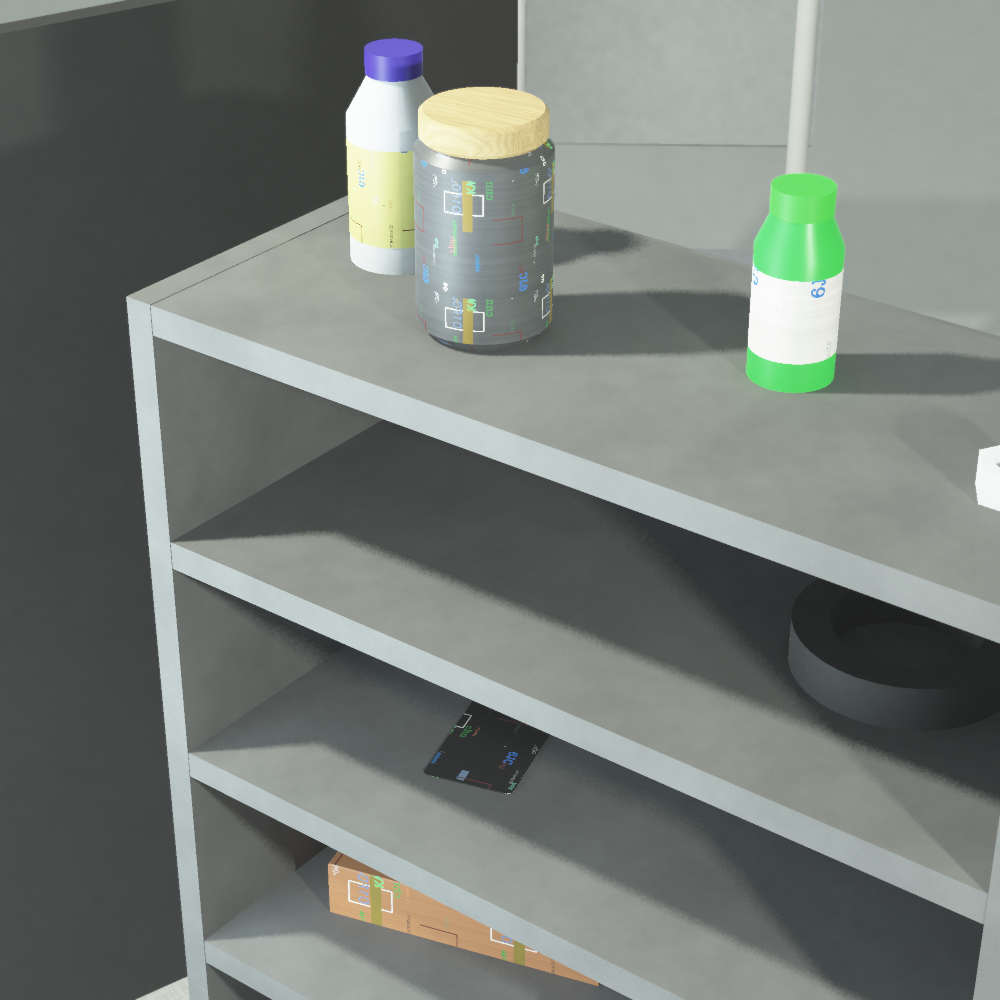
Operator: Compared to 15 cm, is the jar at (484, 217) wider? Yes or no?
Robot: No.
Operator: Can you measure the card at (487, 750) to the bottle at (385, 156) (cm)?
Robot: 35.3
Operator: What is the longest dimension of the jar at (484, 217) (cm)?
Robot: 12.7
